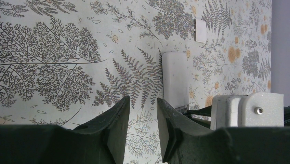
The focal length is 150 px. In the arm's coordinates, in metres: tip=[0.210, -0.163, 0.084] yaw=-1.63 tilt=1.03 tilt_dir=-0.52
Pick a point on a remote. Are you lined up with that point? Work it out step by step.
Remote: at (175, 79)
Going straight down, the gripper lands at: (112, 96)
Offset right in the image ≈ 0.108 m
Offset up in the image ≈ 0.025 m
Image right, in the arm's axes = (cos(yaw), sin(yaw)) = (cos(-1.63), sin(-1.63)) = (-0.059, -0.998)
Image up, in the arm's axes = (-sin(yaw), cos(yaw)) = (0.998, -0.059)
Move = offset right · image right + offset up · image up = 0.108 · (-0.059, -0.998) + 0.025 · (0.998, -0.059) = (0.019, -0.109) m
Target = tip + move = (0.210, -0.163) + (0.019, -0.109) = (0.229, -0.272) m
Length of the move = √(0.019² + (-0.109)²) = 0.111 m
Lined up (within 0.02 m)? 0.111 ≥ 0.02, so no
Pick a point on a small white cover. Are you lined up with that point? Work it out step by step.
Small white cover: at (199, 30)
Going straight down, the gripper lands at: (112, 96)
Offset right in the image ≈ 0.198 m
Offset up in the image ≈ 0.136 m
Image right, in the arm's axes = (cos(yaw), sin(yaw)) = (cos(-1.63), sin(-1.63)) = (-0.059, -0.998)
Image up, in the arm's axes = (-sin(yaw), cos(yaw)) = (0.998, -0.059)
Move = offset right · image right + offset up · image up = 0.198 · (-0.059, -0.998) + 0.136 · (0.998, -0.059) = (0.124, -0.206) m
Target = tip + move = (0.210, -0.163) + (0.124, -0.206) = (0.334, -0.369) m
Length of the move = √(0.124² + (-0.206)²) = 0.240 m
Lined up (within 0.02 m)? 0.240 ≥ 0.02, so no
